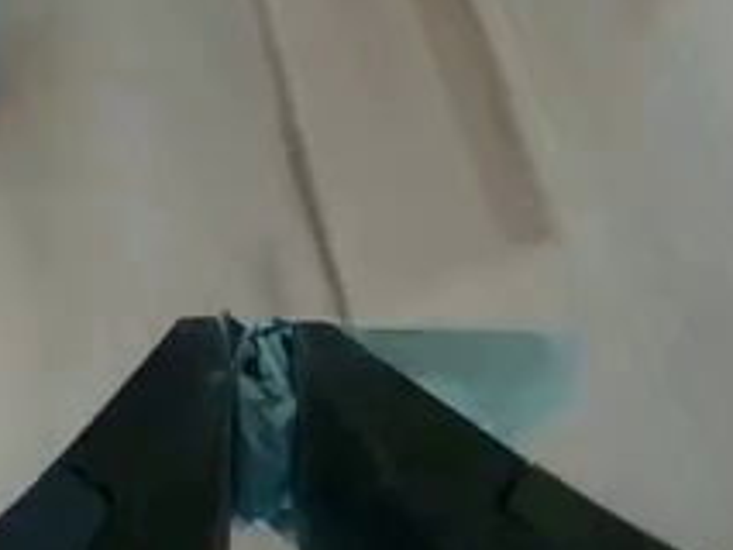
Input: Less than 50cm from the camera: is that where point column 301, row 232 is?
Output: Yes
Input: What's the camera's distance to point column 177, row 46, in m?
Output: 0.258
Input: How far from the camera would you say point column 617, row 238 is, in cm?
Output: 20.9
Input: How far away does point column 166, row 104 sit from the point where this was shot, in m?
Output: 0.255
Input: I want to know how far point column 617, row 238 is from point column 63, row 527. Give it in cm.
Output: 15.8
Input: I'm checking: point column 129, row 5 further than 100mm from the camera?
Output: Yes
